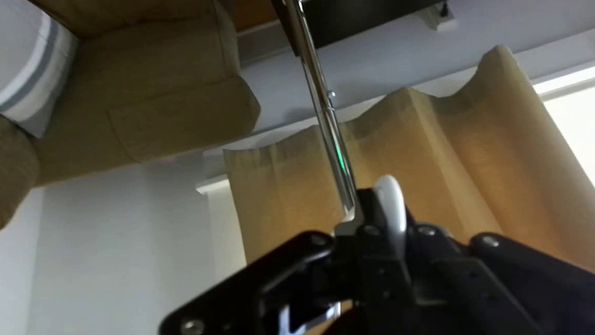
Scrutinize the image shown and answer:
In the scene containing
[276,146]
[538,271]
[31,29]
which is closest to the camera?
[538,271]

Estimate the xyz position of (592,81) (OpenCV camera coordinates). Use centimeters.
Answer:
(91.8, -26.7, 116.5)

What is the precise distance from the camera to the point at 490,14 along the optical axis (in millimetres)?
1374

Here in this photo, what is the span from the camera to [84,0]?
929mm

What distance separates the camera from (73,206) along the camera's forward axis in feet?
4.784

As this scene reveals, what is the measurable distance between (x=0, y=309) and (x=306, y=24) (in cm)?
130.6

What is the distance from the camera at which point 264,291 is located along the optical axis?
9.6 cm

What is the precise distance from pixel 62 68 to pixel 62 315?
81.2 centimetres

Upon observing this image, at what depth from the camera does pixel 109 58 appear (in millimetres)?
1027

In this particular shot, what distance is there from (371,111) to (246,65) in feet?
1.839

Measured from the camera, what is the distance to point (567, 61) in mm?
1208

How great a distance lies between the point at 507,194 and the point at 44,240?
5.151 feet

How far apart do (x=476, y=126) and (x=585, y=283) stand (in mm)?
1156

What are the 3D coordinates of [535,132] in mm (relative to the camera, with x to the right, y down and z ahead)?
(625, -92, 985)

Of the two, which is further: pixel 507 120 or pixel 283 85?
pixel 283 85

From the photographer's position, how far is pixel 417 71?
134.2 cm

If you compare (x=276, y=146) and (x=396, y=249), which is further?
(x=276, y=146)

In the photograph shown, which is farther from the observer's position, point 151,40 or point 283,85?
point 283,85

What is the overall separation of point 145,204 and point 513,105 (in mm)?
1241

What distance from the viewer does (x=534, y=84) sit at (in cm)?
115.7

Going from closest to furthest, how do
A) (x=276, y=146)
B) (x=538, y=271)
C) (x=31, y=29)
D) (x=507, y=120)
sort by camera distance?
(x=538, y=271) → (x=31, y=29) → (x=507, y=120) → (x=276, y=146)

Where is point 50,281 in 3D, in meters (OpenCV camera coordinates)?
(-0.857, 0.398, 1.341)

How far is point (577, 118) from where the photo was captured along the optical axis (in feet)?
3.739
